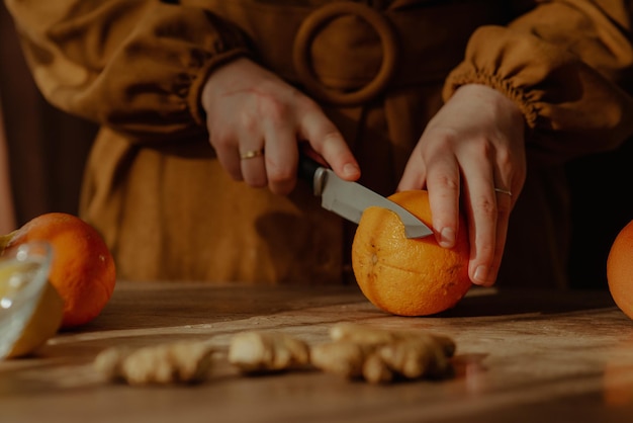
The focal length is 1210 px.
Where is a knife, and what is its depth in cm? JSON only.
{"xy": [353, 197], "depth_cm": 87.7}
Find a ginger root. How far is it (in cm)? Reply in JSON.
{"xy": [383, 353], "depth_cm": 63.8}
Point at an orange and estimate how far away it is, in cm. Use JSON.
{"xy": [409, 261], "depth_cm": 79.4}
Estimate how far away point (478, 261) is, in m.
0.814
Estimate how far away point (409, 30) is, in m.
1.038
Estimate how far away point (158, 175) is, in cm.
110.3
